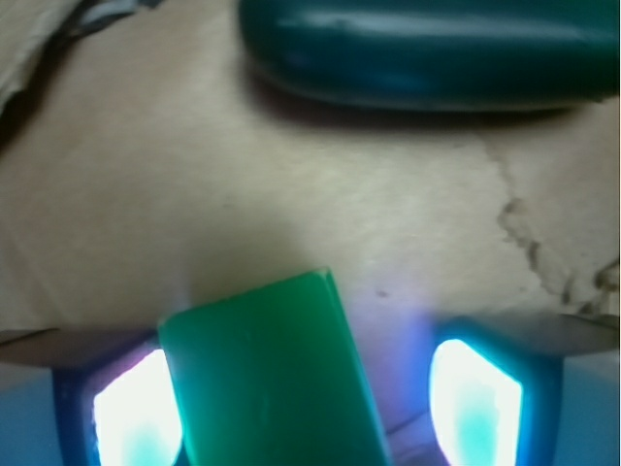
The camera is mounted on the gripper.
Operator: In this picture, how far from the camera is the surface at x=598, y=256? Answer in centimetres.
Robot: 9.1 cm.
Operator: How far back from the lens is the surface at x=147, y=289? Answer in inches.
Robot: 3.6 in.
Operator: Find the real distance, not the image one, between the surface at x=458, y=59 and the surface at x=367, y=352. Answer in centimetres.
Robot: 7.6 cm.
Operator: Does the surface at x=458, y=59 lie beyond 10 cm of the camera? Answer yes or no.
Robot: No.
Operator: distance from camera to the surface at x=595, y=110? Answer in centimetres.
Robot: 9.0 cm.
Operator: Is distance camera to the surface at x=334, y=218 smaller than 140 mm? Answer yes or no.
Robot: Yes.
